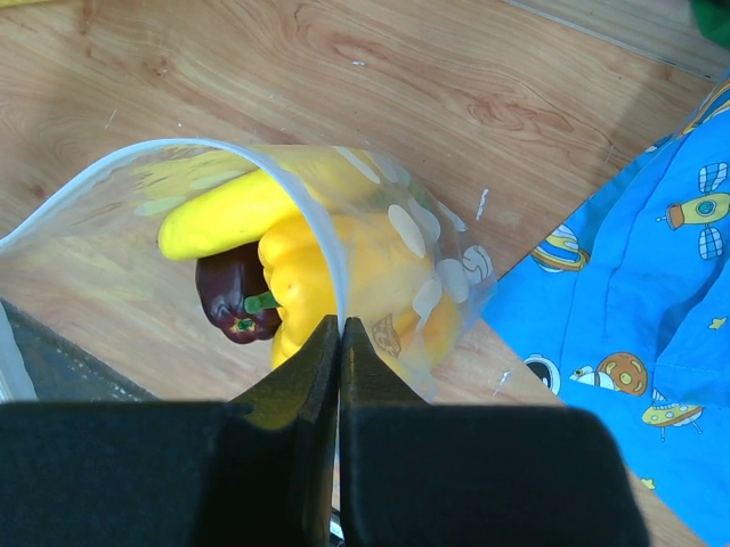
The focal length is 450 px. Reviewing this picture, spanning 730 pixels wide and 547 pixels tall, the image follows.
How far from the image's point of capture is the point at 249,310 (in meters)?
0.267

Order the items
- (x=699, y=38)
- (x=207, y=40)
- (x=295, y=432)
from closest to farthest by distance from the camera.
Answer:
(x=295, y=432) < (x=699, y=38) < (x=207, y=40)

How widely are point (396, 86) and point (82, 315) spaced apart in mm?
363

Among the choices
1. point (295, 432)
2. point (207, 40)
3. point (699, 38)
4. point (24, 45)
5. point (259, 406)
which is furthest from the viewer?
point (24, 45)

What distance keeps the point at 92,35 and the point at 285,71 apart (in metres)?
0.193

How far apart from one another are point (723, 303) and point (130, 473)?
1.240 ft

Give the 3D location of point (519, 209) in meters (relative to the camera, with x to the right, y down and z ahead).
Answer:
(0.126, -0.049, 0.355)

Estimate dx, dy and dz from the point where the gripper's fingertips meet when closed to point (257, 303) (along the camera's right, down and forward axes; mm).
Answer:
(-56, 0, 116)

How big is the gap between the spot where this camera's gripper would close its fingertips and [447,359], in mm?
241

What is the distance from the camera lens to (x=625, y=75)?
0.336 m

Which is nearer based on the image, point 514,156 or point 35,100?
point 514,156

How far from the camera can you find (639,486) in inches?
13.78

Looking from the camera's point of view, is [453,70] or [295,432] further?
[453,70]

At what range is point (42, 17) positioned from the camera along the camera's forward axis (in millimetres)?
417

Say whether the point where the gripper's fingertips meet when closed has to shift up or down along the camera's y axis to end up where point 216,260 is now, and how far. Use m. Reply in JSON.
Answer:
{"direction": "up", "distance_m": 0.026}

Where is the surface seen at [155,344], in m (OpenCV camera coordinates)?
(-0.193, 0.070, 0.415)

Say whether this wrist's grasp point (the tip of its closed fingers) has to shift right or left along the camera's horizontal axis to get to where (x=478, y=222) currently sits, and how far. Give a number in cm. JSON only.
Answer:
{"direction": "right", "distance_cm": 10.1}

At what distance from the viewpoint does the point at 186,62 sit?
0.395 metres

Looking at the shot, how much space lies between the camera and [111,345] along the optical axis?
423 millimetres

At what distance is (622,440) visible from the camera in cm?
35.0

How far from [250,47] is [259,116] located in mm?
61

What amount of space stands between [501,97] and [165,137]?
0.294 meters

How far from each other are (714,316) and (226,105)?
416 mm

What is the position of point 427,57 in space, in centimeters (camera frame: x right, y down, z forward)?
(5.3, -17.4, 36.0)

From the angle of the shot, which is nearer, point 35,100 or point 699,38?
point 699,38

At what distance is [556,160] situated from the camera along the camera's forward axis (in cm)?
34.8

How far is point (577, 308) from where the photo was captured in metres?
0.347
